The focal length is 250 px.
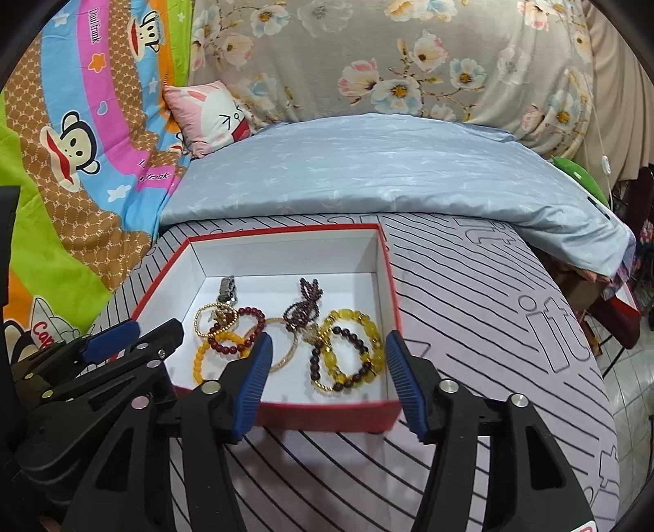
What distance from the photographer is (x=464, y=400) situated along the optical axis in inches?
2.50

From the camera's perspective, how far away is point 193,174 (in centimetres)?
60.2

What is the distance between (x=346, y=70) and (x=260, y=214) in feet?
2.798

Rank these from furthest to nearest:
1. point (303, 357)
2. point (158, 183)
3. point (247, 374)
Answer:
point (158, 183) → point (303, 357) → point (247, 374)

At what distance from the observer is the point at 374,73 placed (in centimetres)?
79.1

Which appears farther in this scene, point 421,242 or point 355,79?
point 355,79

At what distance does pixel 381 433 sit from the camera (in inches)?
6.29

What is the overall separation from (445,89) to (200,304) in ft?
3.836

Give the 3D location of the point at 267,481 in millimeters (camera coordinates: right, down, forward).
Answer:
(-44, 149, 136)

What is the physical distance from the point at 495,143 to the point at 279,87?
0.935 meters

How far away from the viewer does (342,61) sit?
76.0 centimetres

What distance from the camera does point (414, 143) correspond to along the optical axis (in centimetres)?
67.1

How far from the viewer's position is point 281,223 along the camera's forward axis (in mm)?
403

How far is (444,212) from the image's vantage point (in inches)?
14.82

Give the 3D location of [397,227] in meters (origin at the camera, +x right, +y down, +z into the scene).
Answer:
(0.102, -0.071, 0.363)

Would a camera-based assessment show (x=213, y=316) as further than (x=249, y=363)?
Yes

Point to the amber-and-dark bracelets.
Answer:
(348, 354)

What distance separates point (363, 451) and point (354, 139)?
78.5cm
